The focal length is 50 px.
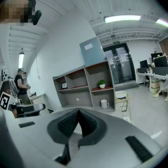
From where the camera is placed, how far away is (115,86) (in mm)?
2932

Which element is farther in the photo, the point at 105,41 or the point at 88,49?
the point at 105,41

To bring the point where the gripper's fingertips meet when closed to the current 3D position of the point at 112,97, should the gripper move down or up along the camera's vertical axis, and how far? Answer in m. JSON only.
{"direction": "down", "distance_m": 0.122}

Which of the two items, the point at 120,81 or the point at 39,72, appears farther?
the point at 120,81

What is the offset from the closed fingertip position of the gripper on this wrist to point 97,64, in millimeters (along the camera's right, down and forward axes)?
(174, -265, 415)

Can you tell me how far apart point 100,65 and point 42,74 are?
1.61 metres

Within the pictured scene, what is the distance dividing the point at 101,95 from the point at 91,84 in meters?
0.21

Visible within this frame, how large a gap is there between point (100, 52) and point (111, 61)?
3.04 metres

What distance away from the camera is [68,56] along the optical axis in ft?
2.47

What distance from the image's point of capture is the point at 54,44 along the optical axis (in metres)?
0.83

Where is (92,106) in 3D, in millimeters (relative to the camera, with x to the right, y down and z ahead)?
(135, 359, 769)

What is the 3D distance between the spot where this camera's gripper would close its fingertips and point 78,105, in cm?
83.4

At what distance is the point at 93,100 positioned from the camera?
0.61 m

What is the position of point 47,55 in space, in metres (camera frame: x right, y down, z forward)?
(-0.899, -0.731, 0.964)

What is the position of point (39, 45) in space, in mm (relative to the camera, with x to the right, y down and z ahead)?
(-1551, -1399, 1077)

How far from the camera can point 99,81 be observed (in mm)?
573

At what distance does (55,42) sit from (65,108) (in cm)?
143.6

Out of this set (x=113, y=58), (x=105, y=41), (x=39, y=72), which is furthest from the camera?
(x=113, y=58)

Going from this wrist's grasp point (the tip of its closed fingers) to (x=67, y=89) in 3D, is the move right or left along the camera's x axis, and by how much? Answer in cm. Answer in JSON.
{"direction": "left", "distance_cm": 22.5}

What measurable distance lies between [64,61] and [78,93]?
0.63 metres

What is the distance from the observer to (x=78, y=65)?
723 mm

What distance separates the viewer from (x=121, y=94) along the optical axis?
118.8 centimetres

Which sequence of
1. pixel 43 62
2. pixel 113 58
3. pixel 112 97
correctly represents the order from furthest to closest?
1. pixel 113 58
2. pixel 43 62
3. pixel 112 97

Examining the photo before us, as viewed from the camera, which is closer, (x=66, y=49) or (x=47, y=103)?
(x=66, y=49)

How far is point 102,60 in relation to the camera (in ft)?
1.63

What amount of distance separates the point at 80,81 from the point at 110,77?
1.390 ft

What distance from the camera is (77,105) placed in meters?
0.89
